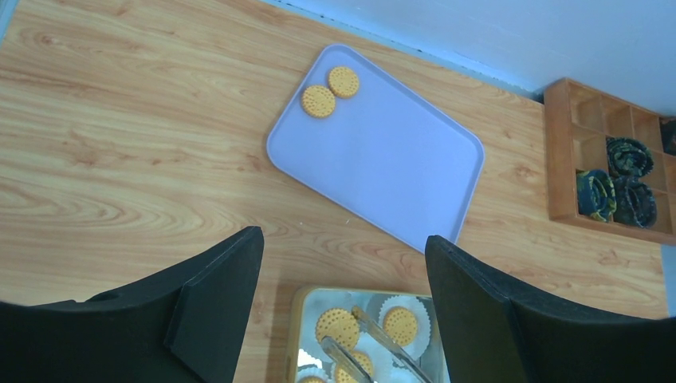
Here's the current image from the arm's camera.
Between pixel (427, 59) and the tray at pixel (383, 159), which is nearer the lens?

the tray at pixel (383, 159)

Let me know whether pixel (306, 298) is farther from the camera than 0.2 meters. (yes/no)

yes

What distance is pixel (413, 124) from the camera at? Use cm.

53.7 centimeters

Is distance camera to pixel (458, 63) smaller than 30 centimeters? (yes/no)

no

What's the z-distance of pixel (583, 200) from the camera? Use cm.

56.2 centimeters

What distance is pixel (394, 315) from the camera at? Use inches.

17.6 inches

